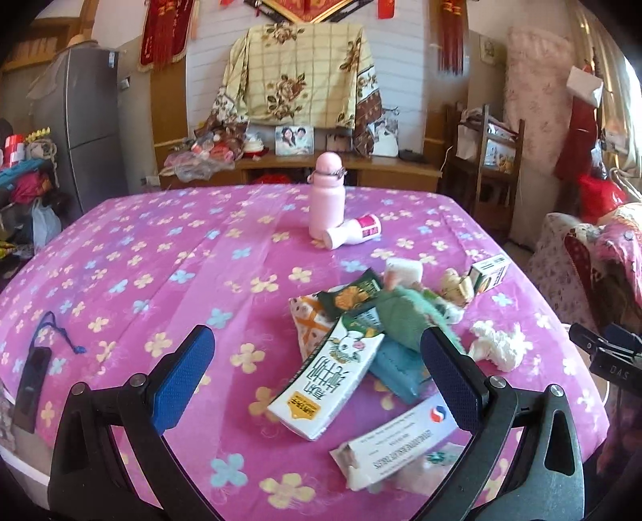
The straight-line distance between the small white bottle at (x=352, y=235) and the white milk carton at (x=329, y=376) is 0.302 metres.
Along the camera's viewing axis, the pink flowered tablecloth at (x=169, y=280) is 0.371 metres out.
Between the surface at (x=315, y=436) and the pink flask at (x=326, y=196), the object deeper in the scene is the pink flask at (x=326, y=196).
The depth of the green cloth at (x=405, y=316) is 0.225 metres.
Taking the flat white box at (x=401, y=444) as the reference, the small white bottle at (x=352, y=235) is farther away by 0.291 metres.
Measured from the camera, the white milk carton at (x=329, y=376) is 0.198 metres away.
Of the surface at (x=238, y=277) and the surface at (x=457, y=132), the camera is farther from the surface at (x=457, y=132).
